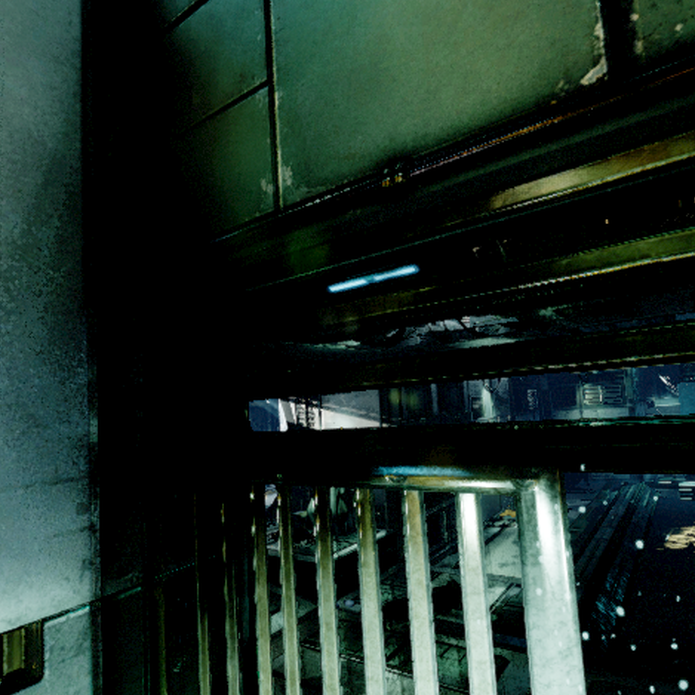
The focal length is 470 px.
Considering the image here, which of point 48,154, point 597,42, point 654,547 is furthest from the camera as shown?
point 654,547

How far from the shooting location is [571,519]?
1183 cm

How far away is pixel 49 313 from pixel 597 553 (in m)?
10.5

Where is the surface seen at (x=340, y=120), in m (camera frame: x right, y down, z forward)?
(-0.01, -0.61, 1.31)

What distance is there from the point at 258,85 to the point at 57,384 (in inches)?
44.3

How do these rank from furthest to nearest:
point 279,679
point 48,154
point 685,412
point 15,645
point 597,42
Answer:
point 685,412
point 279,679
point 48,154
point 15,645
point 597,42

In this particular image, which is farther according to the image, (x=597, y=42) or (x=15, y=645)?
(x=15, y=645)

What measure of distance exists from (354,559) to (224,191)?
793 centimetres

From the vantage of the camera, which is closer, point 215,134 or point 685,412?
point 215,134

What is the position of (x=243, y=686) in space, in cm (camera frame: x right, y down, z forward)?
(-44, 149, 205)

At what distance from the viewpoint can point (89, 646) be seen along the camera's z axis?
4.93 ft

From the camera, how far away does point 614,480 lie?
53.3 feet

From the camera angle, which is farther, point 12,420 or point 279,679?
point 279,679

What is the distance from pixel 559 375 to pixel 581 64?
18741 millimetres

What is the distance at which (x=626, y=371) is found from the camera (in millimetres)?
16334

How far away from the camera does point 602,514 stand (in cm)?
1225

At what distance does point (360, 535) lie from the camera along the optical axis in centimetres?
129

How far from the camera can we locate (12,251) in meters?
1.51

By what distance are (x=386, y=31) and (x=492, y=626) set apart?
7.22m

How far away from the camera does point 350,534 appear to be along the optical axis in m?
9.39

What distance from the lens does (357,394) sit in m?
10.2

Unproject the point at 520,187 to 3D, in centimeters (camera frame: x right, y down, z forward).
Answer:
(40, -36, 108)

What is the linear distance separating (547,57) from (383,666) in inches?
59.2
